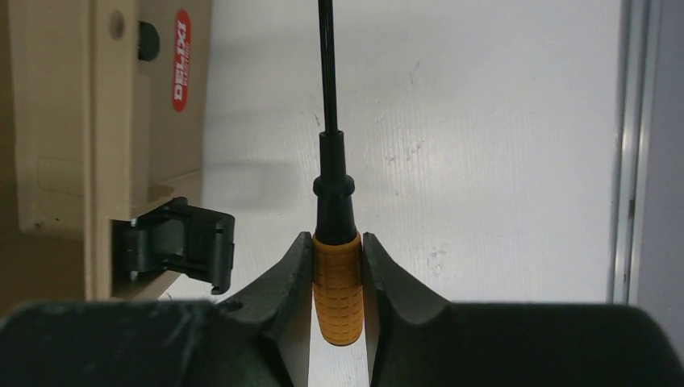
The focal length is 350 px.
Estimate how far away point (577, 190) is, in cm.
35.2
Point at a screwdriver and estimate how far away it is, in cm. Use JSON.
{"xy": [338, 292], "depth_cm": 14.1}
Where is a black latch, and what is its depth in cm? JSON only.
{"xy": [177, 239], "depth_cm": 24.0}
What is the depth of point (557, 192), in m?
0.354
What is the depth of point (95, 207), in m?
0.194
